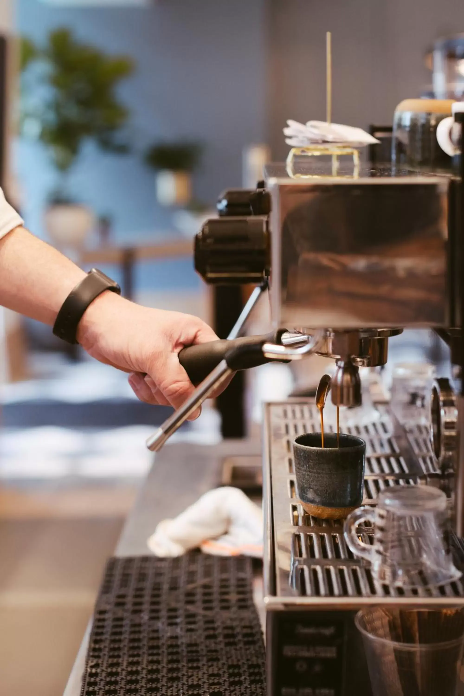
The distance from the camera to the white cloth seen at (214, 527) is 149 centimeters.
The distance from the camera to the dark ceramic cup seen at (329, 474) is 116 centimeters.
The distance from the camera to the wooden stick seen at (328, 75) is 128 centimeters.
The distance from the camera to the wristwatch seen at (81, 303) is 129 centimeters.
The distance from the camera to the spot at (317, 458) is 116 centimeters.
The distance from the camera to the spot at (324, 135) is 122 centimeters.
